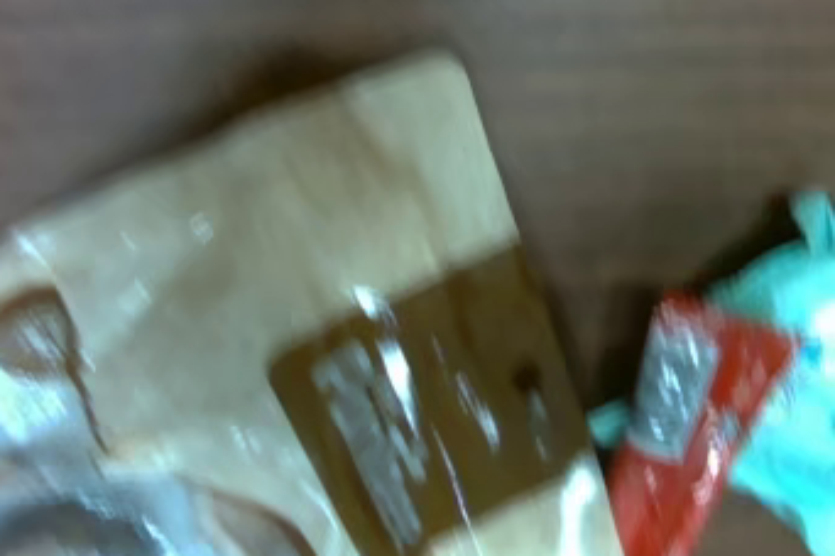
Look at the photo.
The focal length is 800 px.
Q1. Suppose you stand behind the camera facing the same way. Which shoulder, left or right, is the crinkled plastic bag located at column 224, row 390 closer to?
A1. left

Q2. For someone facing the lens head-on, which arm, left or right, could reach the barcode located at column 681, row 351 without crossing their body?
A2. left

